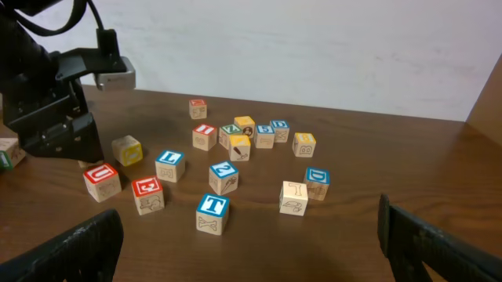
If a person has spotted the red-lettered block located at [102, 179], is looking rightward in the picture the right advice for finding the cube located at [212, 214]?
Yes.

Which edge of the photo, right or left, is the red-lettered block located at [102, 179] farther from?
Right.

